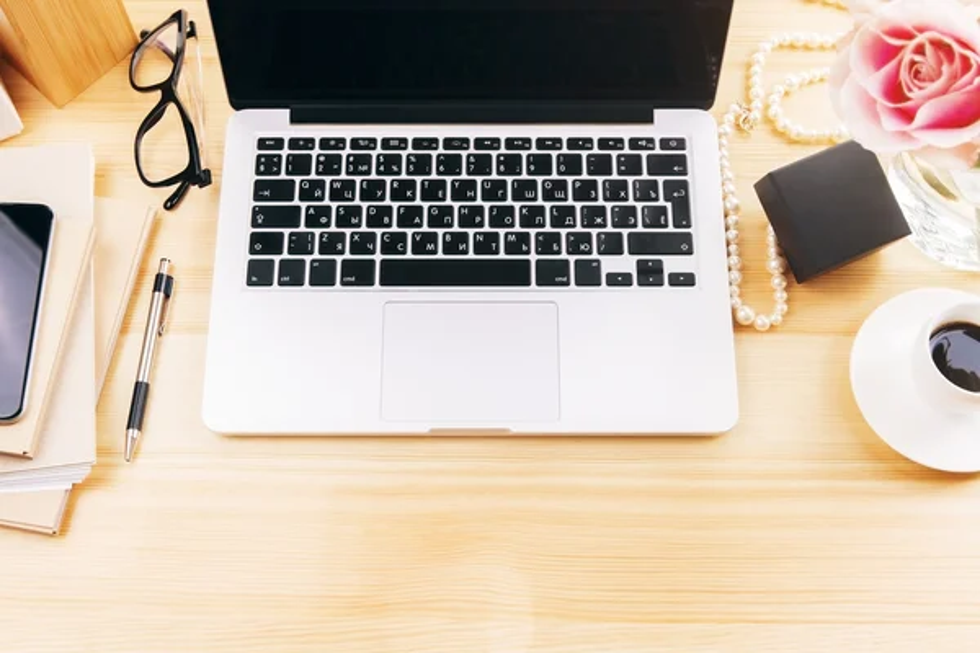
### The black gift box — how wide is it in reality in centimetres?
7.8 centimeters

### From end to end, how long is the ballpoint pen in centimetres?
12.6 centimeters

### How far off is the ballpoint pen from whoever took this picture in centimetres?
77.8 centimeters

### wondering how long the black keyboard key near (456,273) is
(Unit: centimetres)
9.0 centimeters

